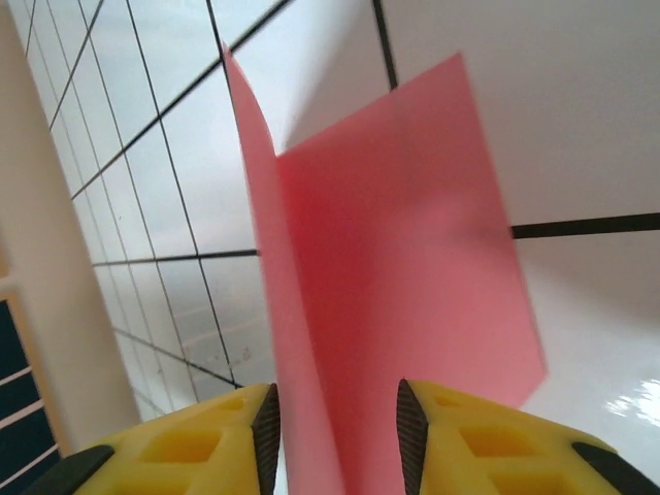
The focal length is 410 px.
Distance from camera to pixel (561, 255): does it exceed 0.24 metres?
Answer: nope
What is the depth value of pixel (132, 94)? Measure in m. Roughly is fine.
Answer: 0.30 metres
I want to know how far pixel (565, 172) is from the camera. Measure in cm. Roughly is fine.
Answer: 10 centimetres
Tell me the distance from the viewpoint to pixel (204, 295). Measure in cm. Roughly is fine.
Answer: 31 centimetres
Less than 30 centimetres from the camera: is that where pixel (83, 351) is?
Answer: nope
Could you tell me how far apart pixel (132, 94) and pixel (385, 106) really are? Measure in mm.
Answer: 246 millimetres
